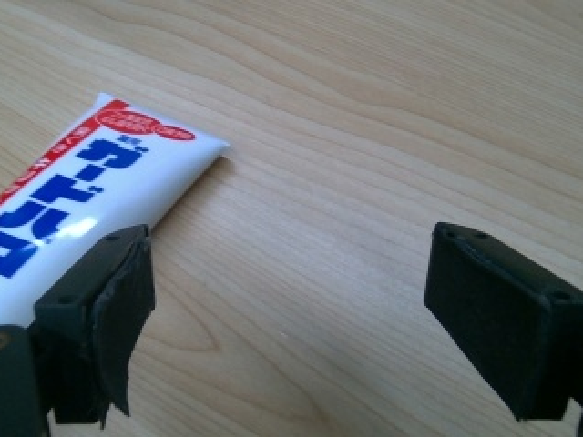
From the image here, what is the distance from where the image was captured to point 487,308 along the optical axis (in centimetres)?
7.9

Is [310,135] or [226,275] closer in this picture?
[226,275]

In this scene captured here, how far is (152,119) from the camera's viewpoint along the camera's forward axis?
5.82 inches

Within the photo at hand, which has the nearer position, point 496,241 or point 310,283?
point 496,241

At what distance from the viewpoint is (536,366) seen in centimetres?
6.9

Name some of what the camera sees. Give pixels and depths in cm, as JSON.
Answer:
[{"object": "tube", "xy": [26, 246], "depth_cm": 10.7}]

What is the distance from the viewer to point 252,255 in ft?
0.47

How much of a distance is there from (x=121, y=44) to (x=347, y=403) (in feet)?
0.61

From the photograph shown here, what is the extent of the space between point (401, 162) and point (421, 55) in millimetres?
66

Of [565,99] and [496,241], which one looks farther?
[565,99]

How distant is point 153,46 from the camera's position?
18.8cm

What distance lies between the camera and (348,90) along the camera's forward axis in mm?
184

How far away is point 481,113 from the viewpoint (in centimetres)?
18.3

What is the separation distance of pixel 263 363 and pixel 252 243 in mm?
43

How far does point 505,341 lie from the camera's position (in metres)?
0.07

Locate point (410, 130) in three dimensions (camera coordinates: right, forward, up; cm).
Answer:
(5.1, 17.6, 3.8)

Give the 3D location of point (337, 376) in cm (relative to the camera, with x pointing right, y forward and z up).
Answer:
(1.5, 12.9, -5.1)

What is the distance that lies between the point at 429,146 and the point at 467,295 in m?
0.10
